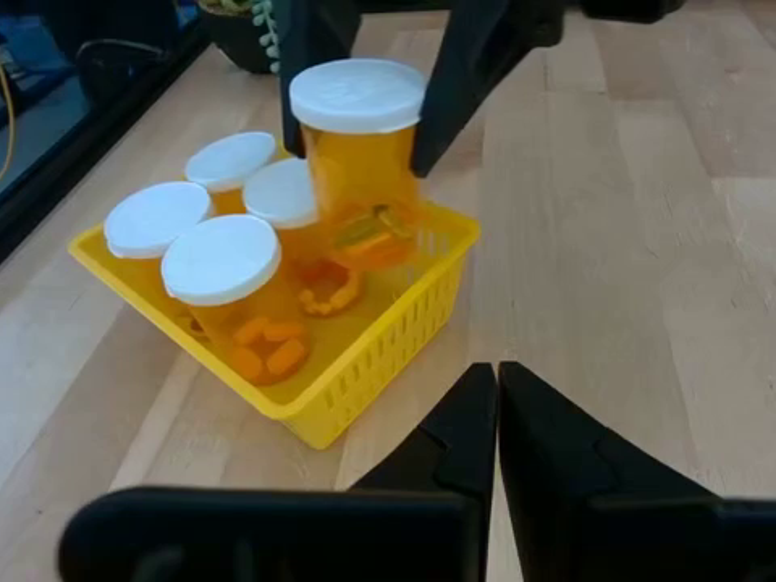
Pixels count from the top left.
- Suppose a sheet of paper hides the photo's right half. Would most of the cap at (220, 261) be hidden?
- No.
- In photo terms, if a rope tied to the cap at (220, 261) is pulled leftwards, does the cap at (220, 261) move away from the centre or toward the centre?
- Away from the centre.
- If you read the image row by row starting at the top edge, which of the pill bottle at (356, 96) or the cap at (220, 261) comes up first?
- The pill bottle.
